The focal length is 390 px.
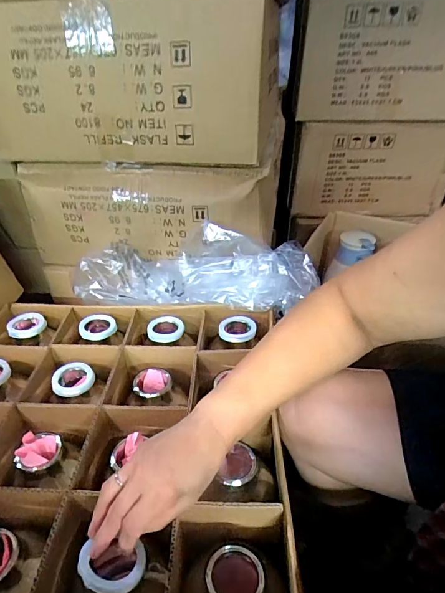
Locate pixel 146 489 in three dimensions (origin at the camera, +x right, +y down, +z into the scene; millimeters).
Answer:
(-64, 163, 319)

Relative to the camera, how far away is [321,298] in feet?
1.31

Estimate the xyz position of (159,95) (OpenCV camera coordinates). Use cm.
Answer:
(-8.9, -28.1, 56.2)

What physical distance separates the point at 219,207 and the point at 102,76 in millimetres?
246

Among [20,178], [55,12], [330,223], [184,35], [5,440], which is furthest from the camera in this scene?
[330,223]

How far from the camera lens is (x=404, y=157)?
3.925 ft

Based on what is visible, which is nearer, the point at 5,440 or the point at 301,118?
the point at 5,440

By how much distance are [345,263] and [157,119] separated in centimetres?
64.2

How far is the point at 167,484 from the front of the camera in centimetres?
32.1

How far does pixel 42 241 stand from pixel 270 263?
45.1 centimetres

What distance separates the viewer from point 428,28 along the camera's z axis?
993 millimetres

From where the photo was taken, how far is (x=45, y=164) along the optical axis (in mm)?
681

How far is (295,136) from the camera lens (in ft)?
3.80

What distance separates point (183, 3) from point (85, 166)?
0.922ft

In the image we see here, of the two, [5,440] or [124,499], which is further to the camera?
[5,440]

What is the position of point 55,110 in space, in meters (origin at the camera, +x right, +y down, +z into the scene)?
(-0.255, -0.282, 0.599)

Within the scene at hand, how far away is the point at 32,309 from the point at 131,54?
421mm

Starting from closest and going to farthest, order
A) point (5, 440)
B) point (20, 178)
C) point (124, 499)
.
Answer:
point (124, 499) → point (5, 440) → point (20, 178)

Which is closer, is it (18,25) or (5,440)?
(5,440)

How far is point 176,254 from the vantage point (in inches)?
28.23

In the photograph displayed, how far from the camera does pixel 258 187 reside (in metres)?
0.66

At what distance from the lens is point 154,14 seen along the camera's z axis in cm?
53.3

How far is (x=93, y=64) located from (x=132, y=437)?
1.645 ft
